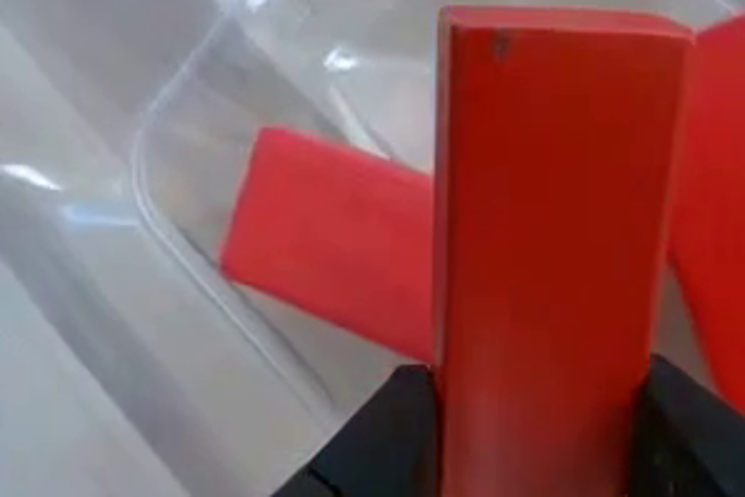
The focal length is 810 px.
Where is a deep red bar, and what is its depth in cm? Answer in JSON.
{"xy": [561, 91], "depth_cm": 7.9}
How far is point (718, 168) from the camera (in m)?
0.137
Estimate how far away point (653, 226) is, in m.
0.084
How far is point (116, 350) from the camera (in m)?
0.194
